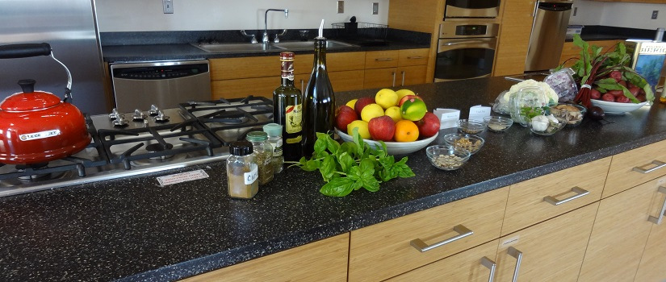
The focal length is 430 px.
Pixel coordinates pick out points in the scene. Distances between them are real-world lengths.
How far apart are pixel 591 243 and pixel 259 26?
2.78 m

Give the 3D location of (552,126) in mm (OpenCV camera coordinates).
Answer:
(685, -44, 1350)

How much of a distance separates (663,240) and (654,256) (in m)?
0.08

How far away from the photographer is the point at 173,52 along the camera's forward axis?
2740mm

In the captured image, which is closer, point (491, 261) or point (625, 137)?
point (491, 261)

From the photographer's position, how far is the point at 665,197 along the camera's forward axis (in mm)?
1629

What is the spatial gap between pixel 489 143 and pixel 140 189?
965 millimetres

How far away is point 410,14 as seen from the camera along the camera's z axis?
12.5 ft

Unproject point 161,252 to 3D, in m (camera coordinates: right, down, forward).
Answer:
(-0.28, 0.18, 0.70)

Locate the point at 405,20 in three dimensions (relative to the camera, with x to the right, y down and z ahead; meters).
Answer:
(0.65, -1.08, 3.88)

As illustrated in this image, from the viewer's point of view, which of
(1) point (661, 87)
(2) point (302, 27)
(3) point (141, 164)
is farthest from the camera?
(2) point (302, 27)

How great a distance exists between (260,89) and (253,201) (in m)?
2.20

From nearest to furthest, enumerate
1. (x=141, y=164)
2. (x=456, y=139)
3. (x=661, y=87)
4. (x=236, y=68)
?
(x=141, y=164)
(x=456, y=139)
(x=661, y=87)
(x=236, y=68)

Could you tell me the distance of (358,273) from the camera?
3.00ft

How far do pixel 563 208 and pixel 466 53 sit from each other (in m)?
2.86

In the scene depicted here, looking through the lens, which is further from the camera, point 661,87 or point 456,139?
point 661,87

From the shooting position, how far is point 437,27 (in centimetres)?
362

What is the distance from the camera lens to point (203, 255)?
703mm

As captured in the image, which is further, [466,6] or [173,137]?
[466,6]

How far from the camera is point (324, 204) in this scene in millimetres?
887

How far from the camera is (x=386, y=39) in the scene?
4008 mm

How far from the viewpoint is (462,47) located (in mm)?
3848

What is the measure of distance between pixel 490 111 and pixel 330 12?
2.51 metres
